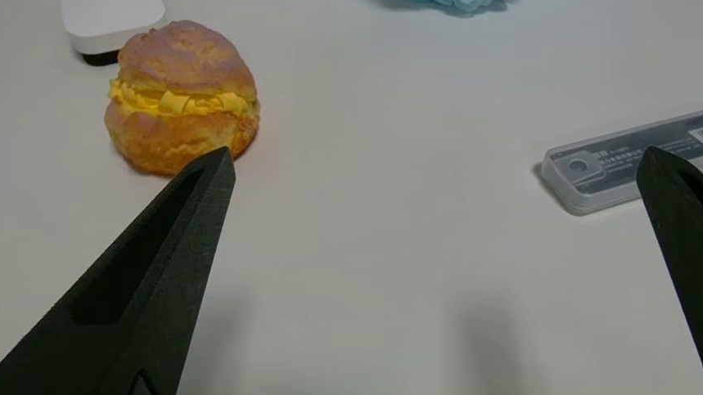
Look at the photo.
### Which sits further from the lens, the spot at x=579, y=338 or the spot at x=87, y=51?
A) the spot at x=87, y=51 B) the spot at x=579, y=338
A

### distance camera the spot at x=92, y=123
A) 31.0cm B) 59.0cm
A

### Compute the depth of the spot at x=642, y=167 in camera coordinates.
A) 11.3cm B) 20.9cm C) 38.6cm
A

